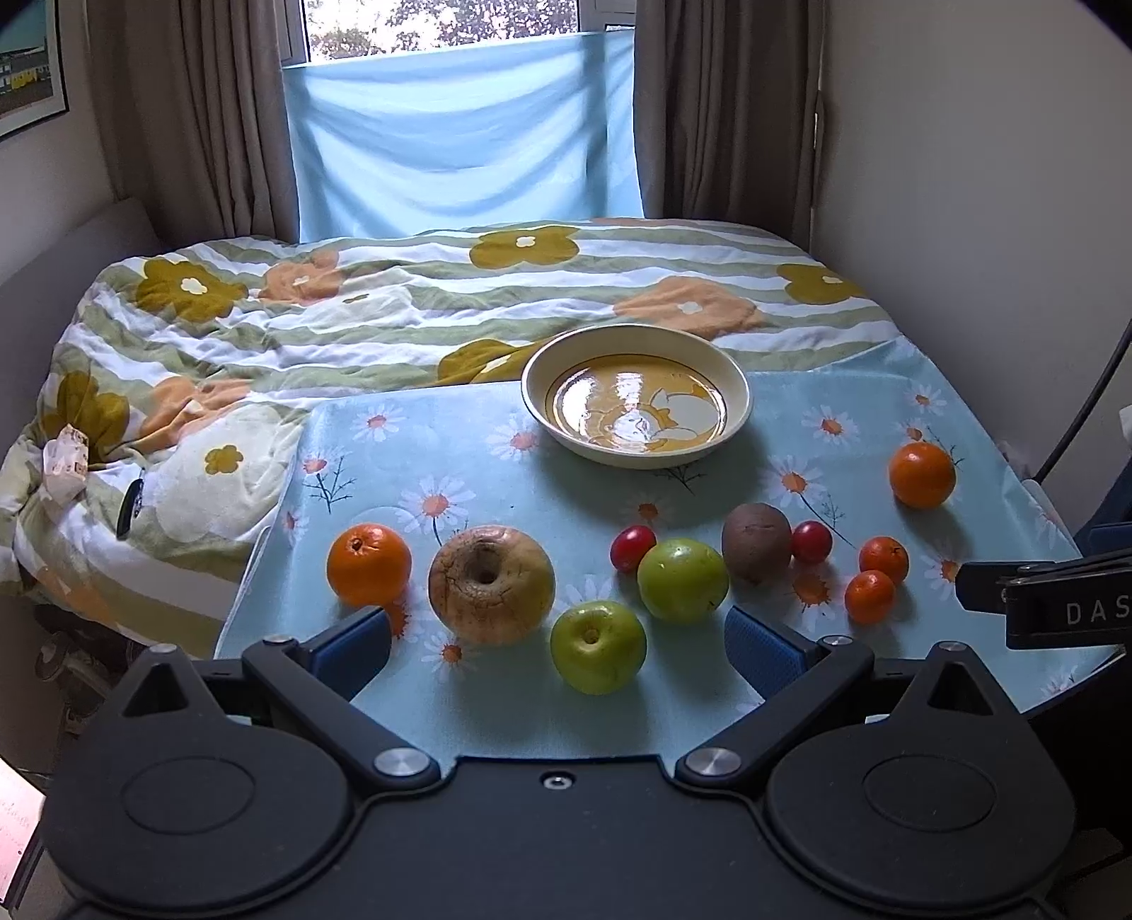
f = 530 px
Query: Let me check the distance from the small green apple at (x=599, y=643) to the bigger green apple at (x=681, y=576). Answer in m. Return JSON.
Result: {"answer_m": 0.064}
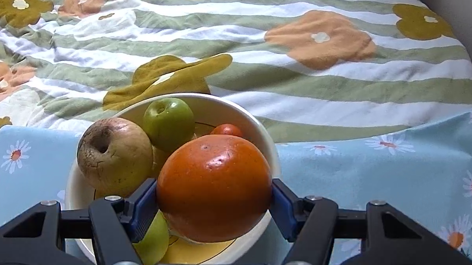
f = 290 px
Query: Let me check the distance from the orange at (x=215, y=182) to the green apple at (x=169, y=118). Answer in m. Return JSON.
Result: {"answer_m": 0.168}
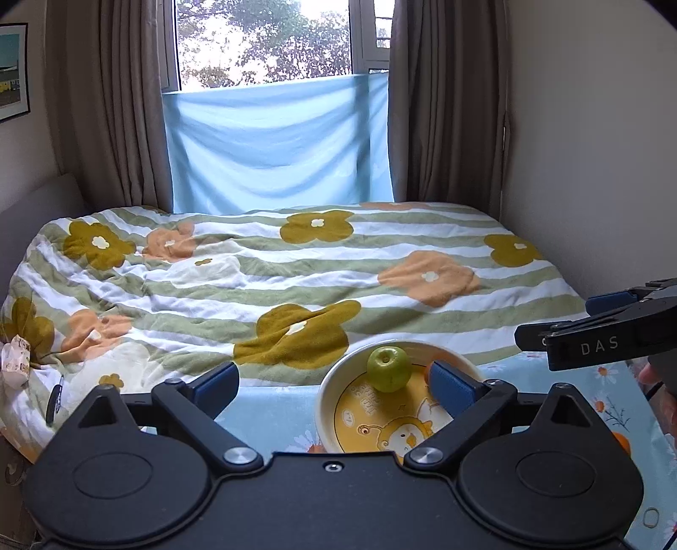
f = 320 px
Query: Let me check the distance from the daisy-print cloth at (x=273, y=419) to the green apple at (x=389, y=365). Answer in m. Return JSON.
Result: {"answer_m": 0.147}
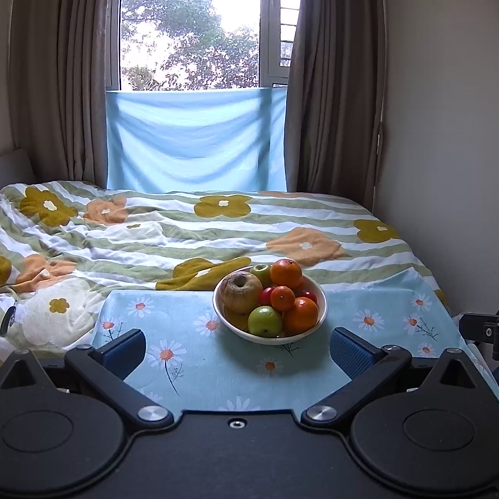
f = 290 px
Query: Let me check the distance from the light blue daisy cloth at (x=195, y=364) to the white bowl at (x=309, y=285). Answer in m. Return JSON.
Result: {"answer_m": 0.260}
